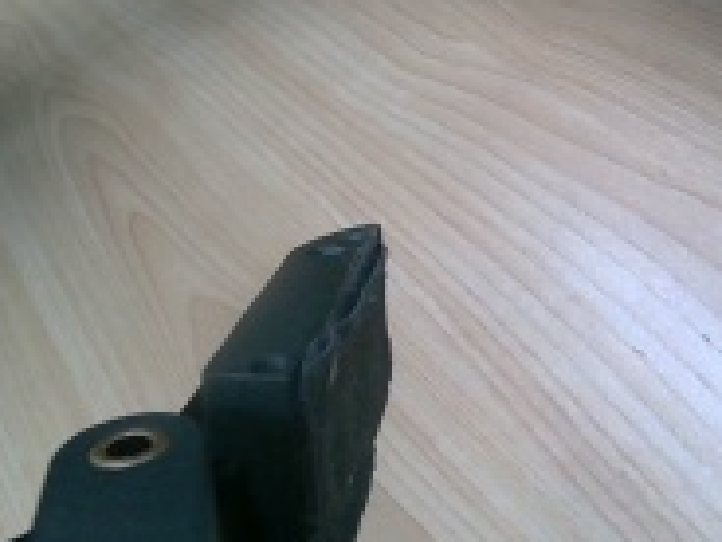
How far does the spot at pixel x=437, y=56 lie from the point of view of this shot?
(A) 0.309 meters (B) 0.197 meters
(A) 0.309 meters
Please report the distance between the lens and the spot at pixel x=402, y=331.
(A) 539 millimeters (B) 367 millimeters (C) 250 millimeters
(C) 250 millimeters
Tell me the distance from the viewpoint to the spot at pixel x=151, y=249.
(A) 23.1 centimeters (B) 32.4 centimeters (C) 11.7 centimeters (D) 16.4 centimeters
(B) 32.4 centimeters
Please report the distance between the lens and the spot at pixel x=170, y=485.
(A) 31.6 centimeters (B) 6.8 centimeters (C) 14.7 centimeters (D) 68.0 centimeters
(B) 6.8 centimeters
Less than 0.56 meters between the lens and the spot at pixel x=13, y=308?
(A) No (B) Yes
(B) Yes
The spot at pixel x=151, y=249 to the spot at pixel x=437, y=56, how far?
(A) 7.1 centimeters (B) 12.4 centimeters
(B) 12.4 centimeters
